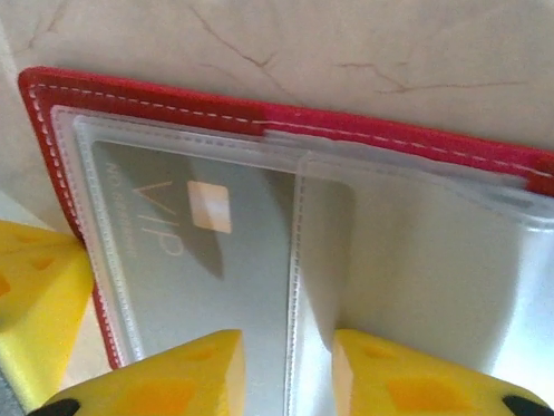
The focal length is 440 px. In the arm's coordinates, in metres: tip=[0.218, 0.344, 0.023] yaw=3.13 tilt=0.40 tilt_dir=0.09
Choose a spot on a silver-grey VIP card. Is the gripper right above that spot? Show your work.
Silver-grey VIP card: at (186, 252)
Spot straight below the gripper: (299, 329)
Offset right in the picture ~ -0.027 m
Offset up in the picture ~ 0.015 m
Picture right, in the arm's axes = (cos(yaw), sin(yaw)) = (cos(3.13), sin(3.13)) = (-1.000, 0.012)
Picture up, in the arm's axes = (-sin(yaw), cos(yaw)) = (-0.012, -1.000)
Move = offset right * picture right + offset up * picture up = -0.027 * (-1.000, 0.012) + 0.015 * (-0.012, -1.000) = (0.027, -0.015) m
Target = tip + move = (0.218, 0.344) + (0.027, -0.015) = (0.245, 0.329) m
Length of the move = sqrt(0.027**2 + (-0.015)**2) = 0.031 m
Lined up (within 0.02 m)? 0.031 >= 0.02, so no
